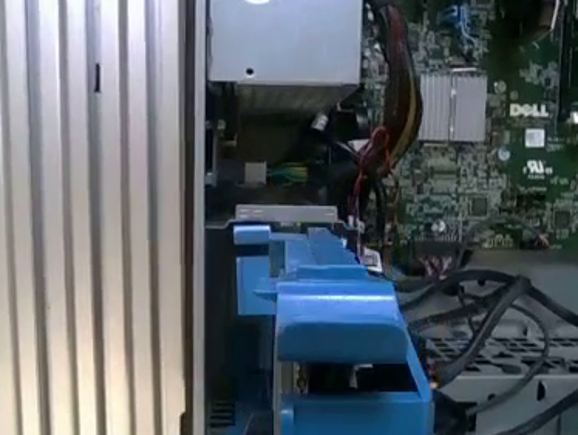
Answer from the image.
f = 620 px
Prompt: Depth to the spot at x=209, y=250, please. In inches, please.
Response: Estimated at 10.5 inches.

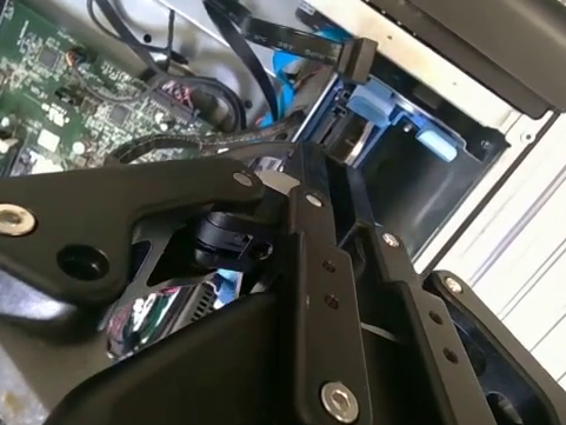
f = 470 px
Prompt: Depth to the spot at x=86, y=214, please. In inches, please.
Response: Estimated at 3.1 inches.

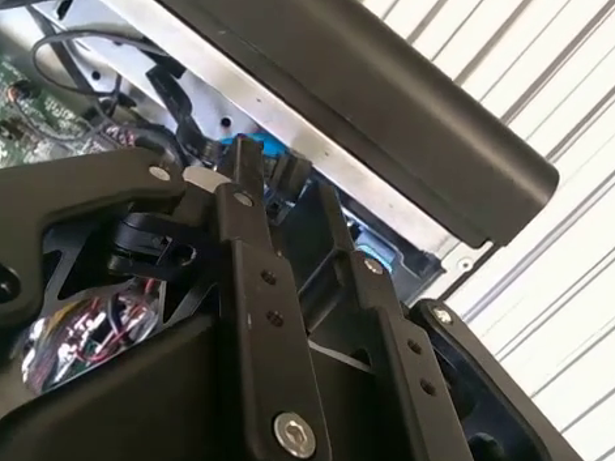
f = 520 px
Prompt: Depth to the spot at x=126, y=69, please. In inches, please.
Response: Estimated at 9.1 inches.

